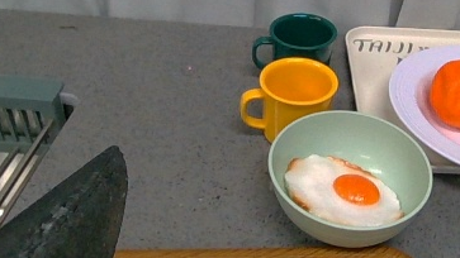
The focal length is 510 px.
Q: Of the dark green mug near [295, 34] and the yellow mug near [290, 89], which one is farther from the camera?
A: It's the dark green mug.
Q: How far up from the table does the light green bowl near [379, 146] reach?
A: It stands 55 millimeters high.
